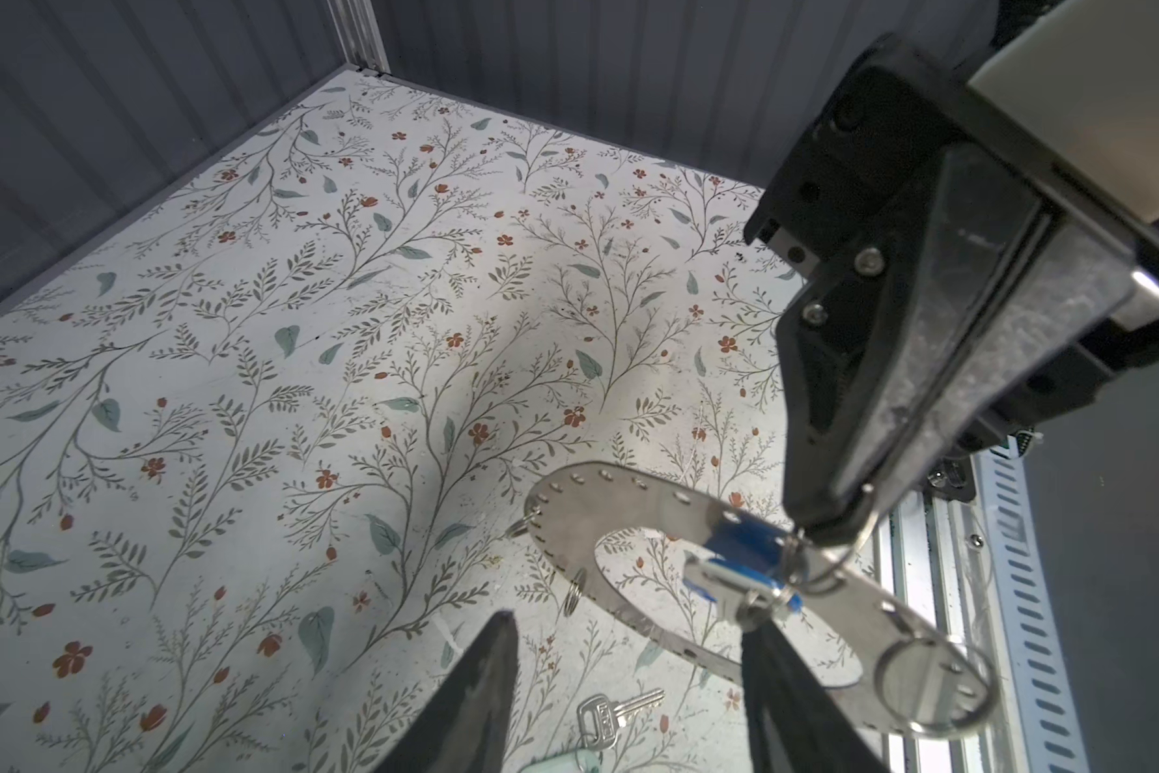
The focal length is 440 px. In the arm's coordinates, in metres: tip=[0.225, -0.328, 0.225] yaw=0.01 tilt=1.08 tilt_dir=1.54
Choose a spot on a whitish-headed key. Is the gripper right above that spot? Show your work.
Whitish-headed key: pixel (601, 714)
Spot straight below the gripper: (594, 686)
Offset right in the picture ≈ 0.005 m
Offset up in the picture ≈ -0.013 m
Picture right, in the arm's axes = (cos(yaw), sin(yaw)) = (cos(0.01), sin(0.01)) = (1.000, 0.010)
Picture up, in the arm's axes = (-sin(yaw), cos(yaw)) = (-0.010, 1.000)
Move = offset right × picture right + offset up × picture up = 0.005 × (1.000, 0.010) + (-0.013) × (-0.010, 1.000) = (0.005, -0.013) m
Goal = tip + move = (0.225, -0.328) + (0.005, -0.013) = (0.230, -0.341) m
Length of the move = √(0.005² + (-0.013)²) = 0.014 m
Lined up (within 0.02 m)? 0.014 < 0.02, so yes
